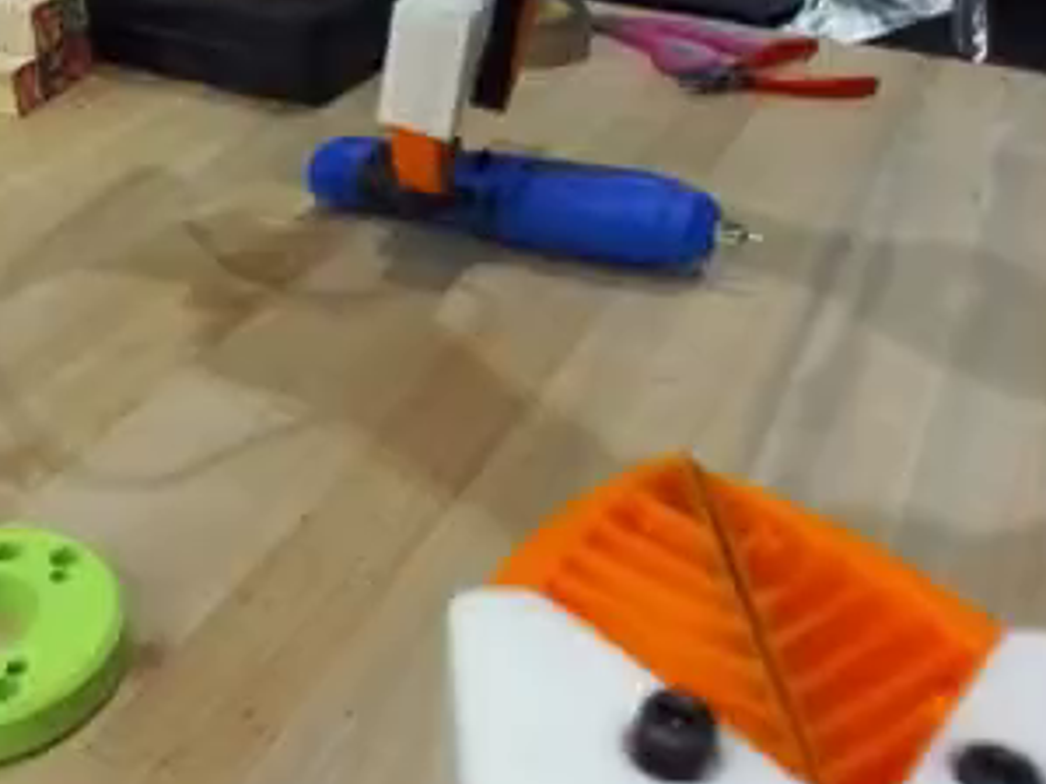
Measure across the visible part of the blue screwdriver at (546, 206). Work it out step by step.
Actual size ≈ 22.9 cm
Endpoints: (308, 173), (751, 236)
Size in pixels = sqrt((751 - 308)^2 + (236 - 173)^2) = 447 px
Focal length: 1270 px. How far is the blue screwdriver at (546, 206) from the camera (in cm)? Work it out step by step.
Depth = focal length * actual size / size in pixels = 1270 * 22.9 / 447 = 65.1 cm
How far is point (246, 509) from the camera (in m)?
0.456
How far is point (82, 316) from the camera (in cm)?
56.9
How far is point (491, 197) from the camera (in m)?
0.613
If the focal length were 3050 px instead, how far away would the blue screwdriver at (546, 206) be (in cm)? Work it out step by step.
Depth = focal length * actual size / size in pixels = 3050 * 22.9 / 447 = 156.3 cm
